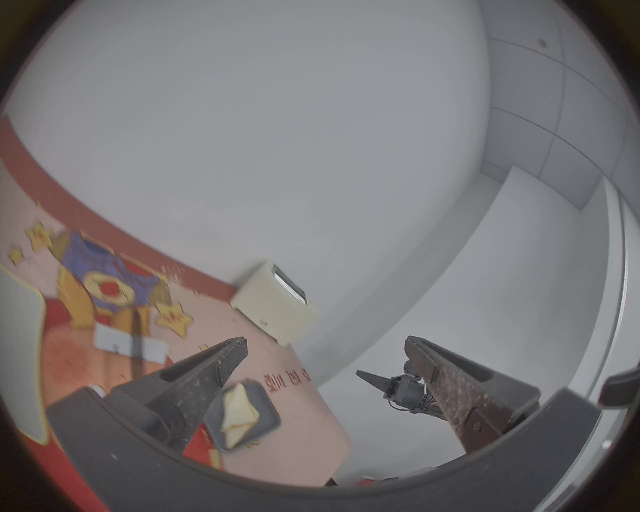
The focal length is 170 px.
Which is nearer to the camera, would you say: the spot at (x=288, y=249) or the spot at (x=233, y=136)?
spot at (x=233, y=136)
What distance is the spot at (x=376, y=207) from the camera at, in inches? Digits only.
26.3
Which has more distance from the camera: the spot at (x=359, y=168) or the spot at (x=212, y=176)?
spot at (x=359, y=168)
